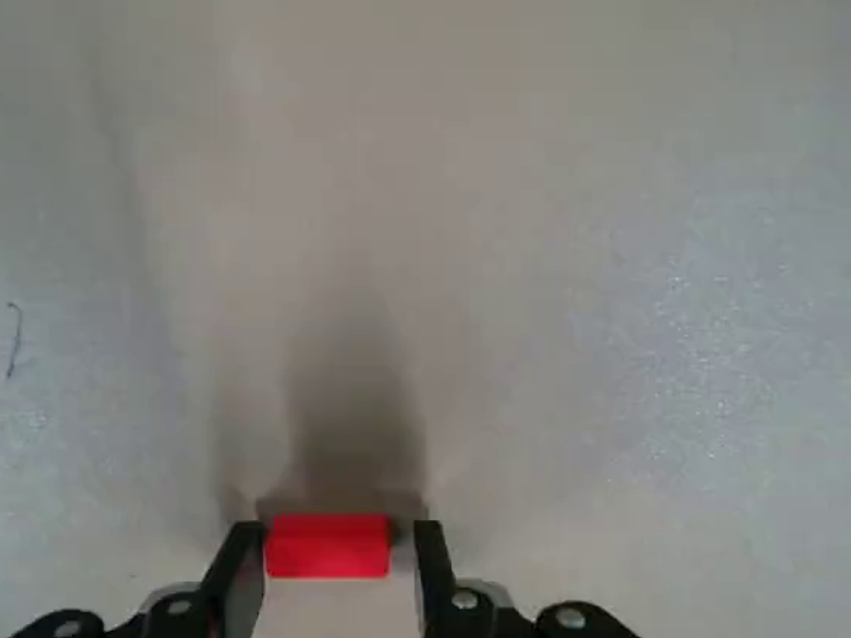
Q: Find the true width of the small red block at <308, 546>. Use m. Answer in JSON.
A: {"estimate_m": 0.015}
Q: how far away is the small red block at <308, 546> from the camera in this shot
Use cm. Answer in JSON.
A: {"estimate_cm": 14.9}
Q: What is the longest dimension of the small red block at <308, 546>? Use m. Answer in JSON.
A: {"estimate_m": 0.031}
